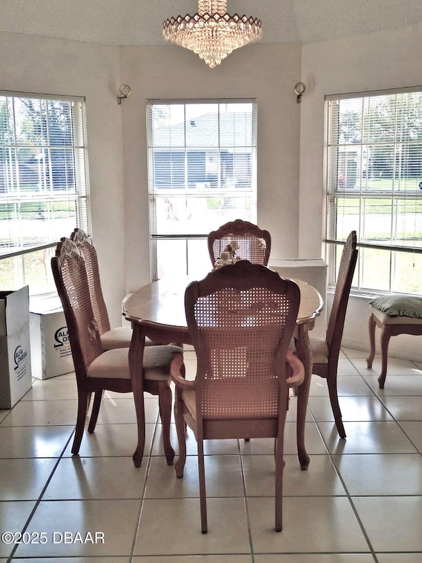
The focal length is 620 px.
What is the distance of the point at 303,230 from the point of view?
5.21 meters

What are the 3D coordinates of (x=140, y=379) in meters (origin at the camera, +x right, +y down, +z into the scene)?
(-0.35, 0.49, 3.10)

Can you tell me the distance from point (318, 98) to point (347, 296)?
7.59 ft

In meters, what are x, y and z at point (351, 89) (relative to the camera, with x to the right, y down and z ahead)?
(1.09, -1.50, 4.82)

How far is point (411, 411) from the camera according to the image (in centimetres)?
378

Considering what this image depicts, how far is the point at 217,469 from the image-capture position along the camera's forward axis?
3.10 metres

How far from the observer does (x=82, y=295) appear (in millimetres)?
3332

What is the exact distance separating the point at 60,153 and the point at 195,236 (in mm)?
1267

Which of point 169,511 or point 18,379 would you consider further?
point 18,379

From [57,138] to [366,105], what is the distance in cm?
243

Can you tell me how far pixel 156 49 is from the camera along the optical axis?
16.3ft

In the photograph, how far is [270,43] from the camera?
4.95 metres

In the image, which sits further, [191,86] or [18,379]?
[191,86]

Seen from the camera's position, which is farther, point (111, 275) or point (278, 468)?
point (111, 275)

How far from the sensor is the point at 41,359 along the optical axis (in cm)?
443

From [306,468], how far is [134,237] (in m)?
2.77

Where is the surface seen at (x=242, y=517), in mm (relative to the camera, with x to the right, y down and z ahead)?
(138, 1021, 2668)

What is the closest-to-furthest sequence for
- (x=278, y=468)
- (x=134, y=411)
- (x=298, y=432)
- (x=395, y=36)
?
1. (x=278, y=468)
2. (x=298, y=432)
3. (x=134, y=411)
4. (x=395, y=36)

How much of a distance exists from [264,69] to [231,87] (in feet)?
1.00

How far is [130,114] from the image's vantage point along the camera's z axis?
200 inches

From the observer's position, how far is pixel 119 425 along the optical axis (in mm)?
3639

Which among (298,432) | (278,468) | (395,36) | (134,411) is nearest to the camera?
(278,468)

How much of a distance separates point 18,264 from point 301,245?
90.3 inches
